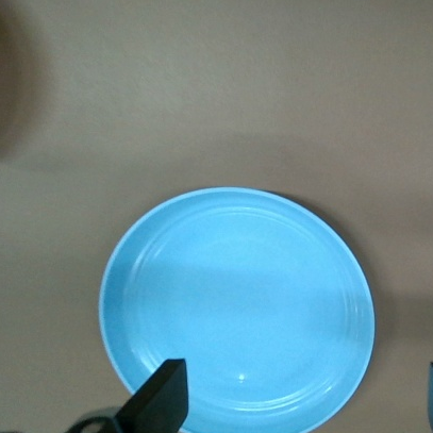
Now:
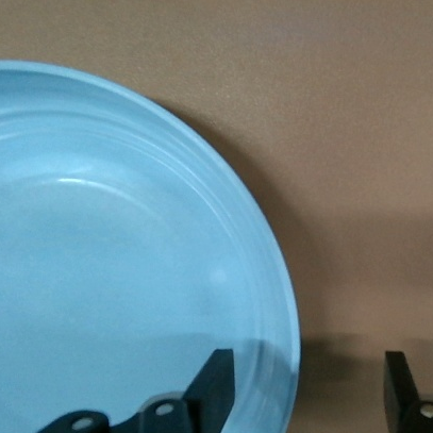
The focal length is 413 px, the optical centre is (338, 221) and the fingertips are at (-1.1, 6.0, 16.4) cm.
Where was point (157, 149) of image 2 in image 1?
[289, 220]
